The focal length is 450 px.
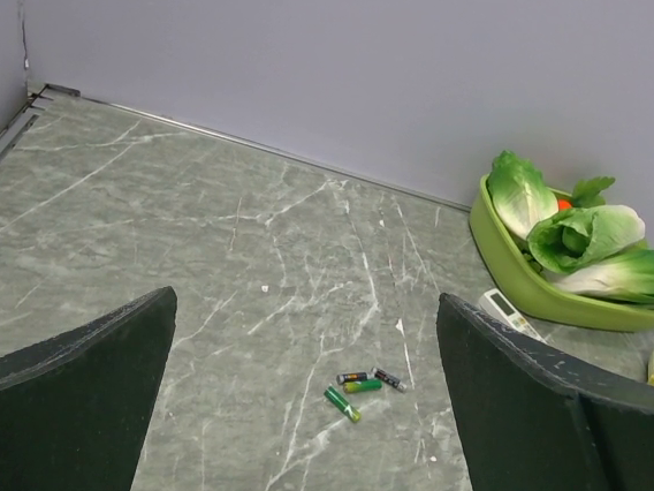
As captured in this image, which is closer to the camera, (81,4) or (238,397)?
(238,397)

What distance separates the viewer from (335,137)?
74.1 centimetres

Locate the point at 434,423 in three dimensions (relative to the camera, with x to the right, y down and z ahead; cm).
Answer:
(11.7, 19.3, 48.7)

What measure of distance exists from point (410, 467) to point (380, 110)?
1.663 ft

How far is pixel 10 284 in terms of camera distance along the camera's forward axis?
0.42 meters

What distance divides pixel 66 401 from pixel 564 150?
0.85 metres

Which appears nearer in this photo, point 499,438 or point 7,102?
point 499,438

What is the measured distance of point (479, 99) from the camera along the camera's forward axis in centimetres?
70.1

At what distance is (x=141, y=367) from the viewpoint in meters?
0.12

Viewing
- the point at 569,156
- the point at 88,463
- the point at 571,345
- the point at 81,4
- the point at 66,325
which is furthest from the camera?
the point at 569,156

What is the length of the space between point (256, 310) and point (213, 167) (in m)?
0.25

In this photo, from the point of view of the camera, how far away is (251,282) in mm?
530

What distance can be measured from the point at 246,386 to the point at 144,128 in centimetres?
42.4

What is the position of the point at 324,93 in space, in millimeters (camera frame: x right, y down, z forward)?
(-5, -231, 687)

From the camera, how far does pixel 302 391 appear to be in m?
0.46

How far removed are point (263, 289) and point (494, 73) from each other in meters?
0.47

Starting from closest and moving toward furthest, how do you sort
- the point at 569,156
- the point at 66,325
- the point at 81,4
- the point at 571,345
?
1. the point at 66,325
2. the point at 81,4
3. the point at 571,345
4. the point at 569,156

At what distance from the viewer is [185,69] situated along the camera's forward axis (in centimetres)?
65.2

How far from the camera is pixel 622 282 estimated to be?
2.058ft

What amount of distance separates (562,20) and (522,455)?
2.278 feet

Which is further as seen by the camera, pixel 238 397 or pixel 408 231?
pixel 408 231

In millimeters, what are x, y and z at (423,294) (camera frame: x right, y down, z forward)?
(133, 68, 627)

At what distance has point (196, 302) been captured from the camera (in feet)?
1.58
